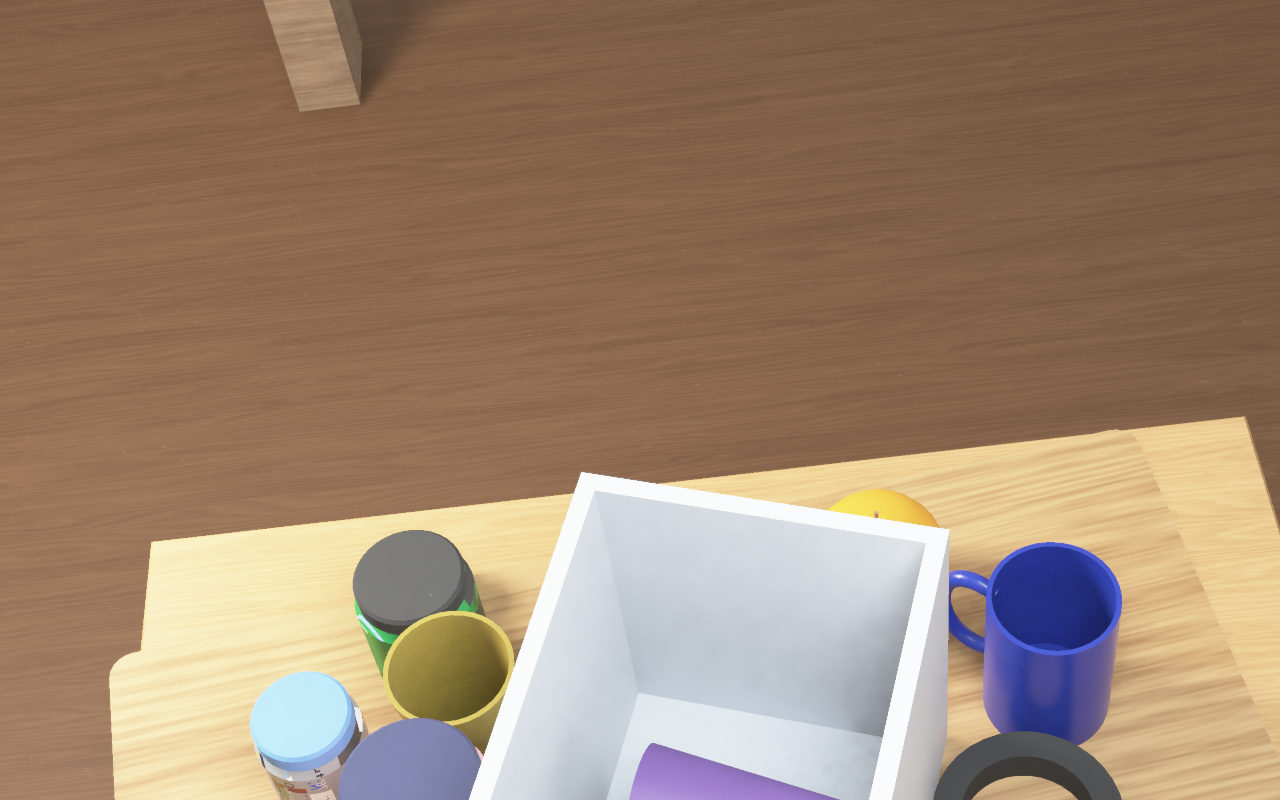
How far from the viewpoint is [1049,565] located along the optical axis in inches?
48.06

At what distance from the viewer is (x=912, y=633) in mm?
1054

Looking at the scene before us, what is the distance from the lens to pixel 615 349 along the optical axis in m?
2.538

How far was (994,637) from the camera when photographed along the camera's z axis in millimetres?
1189

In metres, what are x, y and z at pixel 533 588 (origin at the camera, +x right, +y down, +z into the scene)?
(-0.069, 0.122, 1.359)

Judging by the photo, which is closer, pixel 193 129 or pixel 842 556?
pixel 842 556

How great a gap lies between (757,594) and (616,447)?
1.281 metres

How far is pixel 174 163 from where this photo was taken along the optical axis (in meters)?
2.820

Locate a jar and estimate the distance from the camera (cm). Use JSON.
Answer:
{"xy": [306, 734], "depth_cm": 120.0}

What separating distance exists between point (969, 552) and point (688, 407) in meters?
1.146

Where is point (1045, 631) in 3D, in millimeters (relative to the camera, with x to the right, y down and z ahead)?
(246, 141, 1278)

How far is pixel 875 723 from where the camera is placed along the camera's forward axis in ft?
4.107

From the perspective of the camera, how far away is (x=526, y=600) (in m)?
1.354

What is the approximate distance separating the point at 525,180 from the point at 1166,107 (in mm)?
826

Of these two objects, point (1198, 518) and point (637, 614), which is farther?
point (1198, 518)

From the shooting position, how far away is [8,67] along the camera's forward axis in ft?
9.767

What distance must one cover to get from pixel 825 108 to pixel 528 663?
1.784 m

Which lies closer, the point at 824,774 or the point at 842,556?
the point at 842,556
